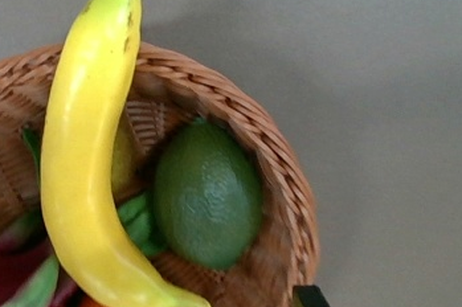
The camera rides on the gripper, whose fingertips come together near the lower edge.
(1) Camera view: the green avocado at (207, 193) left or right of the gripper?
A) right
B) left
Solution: A
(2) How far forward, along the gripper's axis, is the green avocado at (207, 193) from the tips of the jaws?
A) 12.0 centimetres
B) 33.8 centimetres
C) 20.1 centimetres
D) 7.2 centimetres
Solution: A
